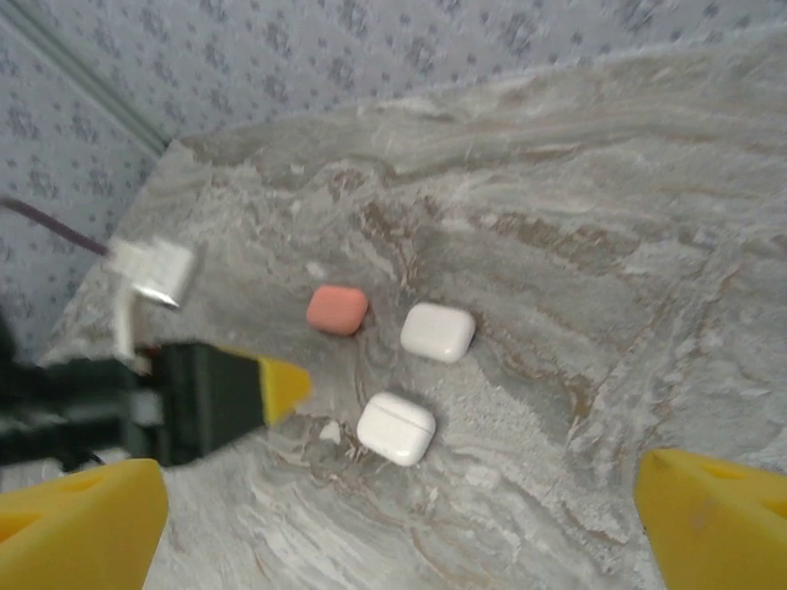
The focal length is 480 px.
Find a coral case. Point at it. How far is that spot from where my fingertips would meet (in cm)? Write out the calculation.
Where the fingertips would meet: at (401, 476), depth ≈ 9.4 cm
Coral case: at (338, 309), depth ≈ 43.9 cm
Forward = object depth - fingertip depth = 43.9 - 9.4 = 34.5 cm
Right of the fingertips ≈ -5.3 cm
Down from the fingertips ≈ -2.2 cm
Total distance = √(forward² + right² + down²) = √(34.5² + (-5.3)² + (-2.2)²) = 35.0 cm
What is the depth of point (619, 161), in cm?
41.0
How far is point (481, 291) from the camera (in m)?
0.405
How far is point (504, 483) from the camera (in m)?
0.322
